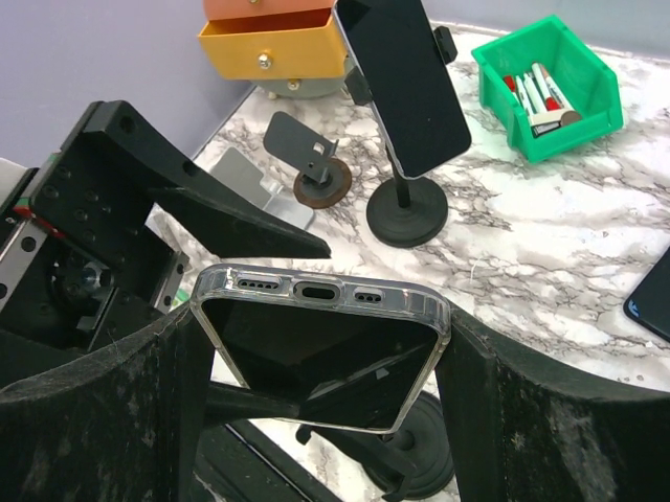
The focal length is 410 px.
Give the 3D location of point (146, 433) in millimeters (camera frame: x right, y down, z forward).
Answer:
(-43, 40, 90)

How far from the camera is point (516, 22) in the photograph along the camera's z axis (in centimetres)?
66.0

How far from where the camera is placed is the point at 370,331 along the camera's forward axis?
11.7 centimetres

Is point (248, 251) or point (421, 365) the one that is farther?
point (248, 251)

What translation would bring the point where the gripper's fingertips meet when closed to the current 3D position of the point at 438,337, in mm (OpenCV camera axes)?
(34, 4, -34)

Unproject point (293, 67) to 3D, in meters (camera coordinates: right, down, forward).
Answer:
(-0.066, -0.275, 0.602)

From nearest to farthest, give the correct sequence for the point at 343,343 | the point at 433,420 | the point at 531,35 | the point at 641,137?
the point at 343,343 → the point at 433,420 → the point at 641,137 → the point at 531,35

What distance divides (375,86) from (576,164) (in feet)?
1.190

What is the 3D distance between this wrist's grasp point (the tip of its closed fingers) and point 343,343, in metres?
0.026

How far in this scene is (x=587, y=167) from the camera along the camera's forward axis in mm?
527

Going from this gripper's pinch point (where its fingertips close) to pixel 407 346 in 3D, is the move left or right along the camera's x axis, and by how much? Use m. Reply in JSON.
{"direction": "right", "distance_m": 0.026}

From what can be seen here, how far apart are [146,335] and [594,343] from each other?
1.540ft

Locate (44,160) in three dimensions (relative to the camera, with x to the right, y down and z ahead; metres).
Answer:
(-0.444, -0.142, 0.613)

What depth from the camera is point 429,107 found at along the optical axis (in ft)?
1.067

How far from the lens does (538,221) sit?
1.689 ft

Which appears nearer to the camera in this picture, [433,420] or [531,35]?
[433,420]

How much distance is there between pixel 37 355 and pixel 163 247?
98 millimetres

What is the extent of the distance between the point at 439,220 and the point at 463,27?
1.313 ft

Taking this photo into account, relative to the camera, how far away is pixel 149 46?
2.181ft

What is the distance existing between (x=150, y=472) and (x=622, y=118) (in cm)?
61.0

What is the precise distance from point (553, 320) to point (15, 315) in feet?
1.568

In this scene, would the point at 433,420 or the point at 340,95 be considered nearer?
the point at 433,420

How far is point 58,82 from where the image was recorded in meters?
0.588

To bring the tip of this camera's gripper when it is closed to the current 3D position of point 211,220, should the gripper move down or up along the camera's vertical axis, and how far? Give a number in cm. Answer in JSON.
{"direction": "up", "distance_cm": 3.6}

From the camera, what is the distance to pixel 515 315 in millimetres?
473

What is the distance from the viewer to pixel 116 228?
0.601ft

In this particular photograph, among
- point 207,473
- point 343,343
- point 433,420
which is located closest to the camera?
point 343,343
